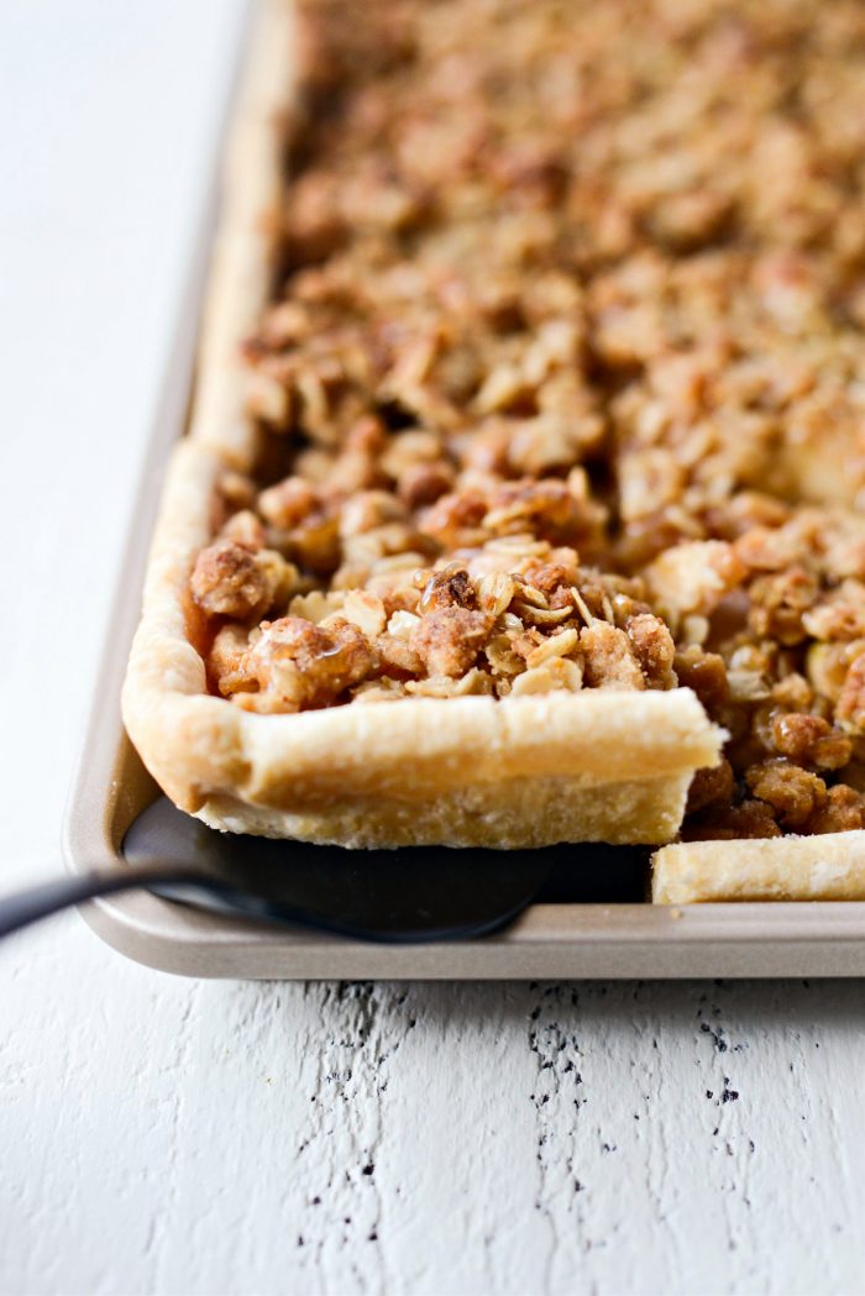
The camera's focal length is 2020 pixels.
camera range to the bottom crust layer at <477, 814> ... 264 mm
